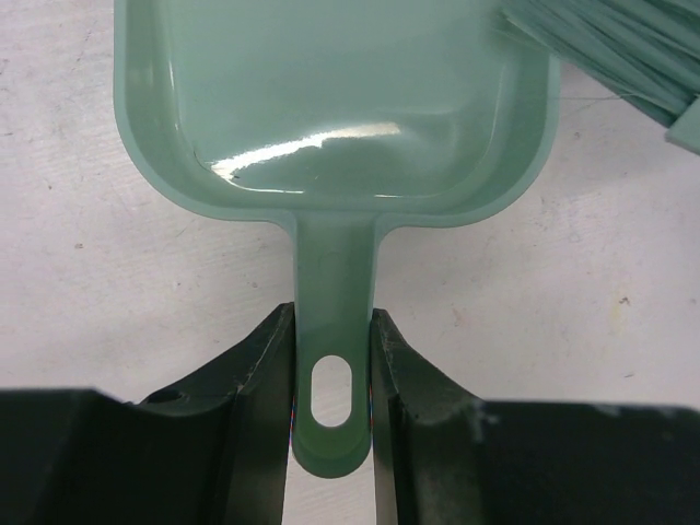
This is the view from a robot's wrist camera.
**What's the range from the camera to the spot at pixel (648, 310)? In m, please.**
I'd estimate 0.252 m.

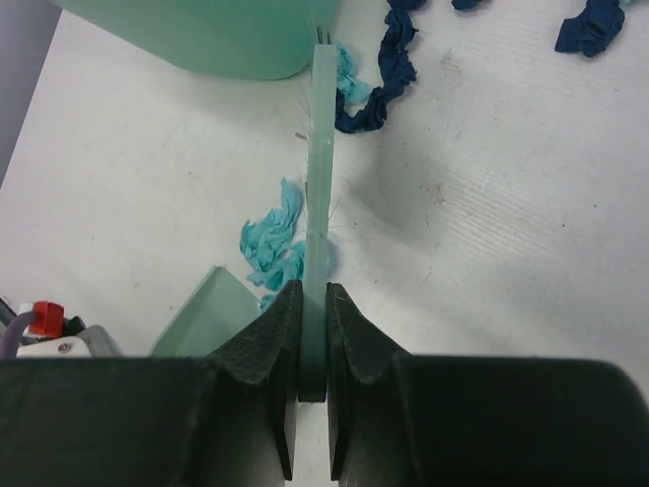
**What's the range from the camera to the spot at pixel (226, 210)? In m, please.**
I'd estimate 0.369 m.

